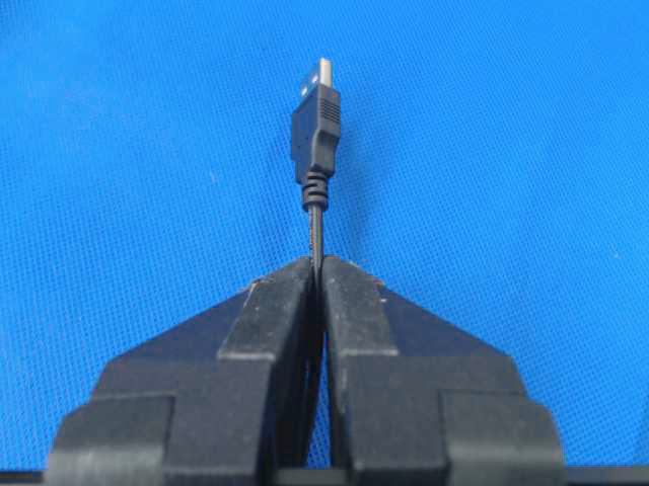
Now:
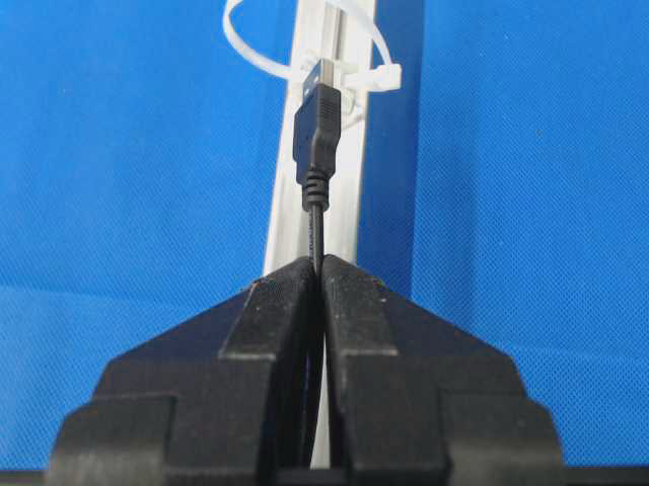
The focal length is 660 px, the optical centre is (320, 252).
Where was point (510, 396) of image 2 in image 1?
on the gripper
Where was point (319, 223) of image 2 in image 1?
moved
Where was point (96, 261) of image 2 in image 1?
out of view
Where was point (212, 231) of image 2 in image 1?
out of view
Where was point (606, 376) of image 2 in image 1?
out of view
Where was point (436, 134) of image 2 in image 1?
out of view
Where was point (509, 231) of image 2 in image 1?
out of view
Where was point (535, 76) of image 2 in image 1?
out of view
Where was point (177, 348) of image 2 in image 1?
on the gripper
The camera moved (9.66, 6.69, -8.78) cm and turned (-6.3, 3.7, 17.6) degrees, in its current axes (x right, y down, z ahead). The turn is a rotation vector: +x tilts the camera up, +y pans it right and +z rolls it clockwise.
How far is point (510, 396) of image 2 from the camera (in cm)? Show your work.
Match in image 1: it moves with the camera, so can't triangulate
Depth ≈ 7.4 cm
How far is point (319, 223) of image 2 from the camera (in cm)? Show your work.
Match in image 1: it moved, so can't triangulate
Depth ≈ 16.0 cm
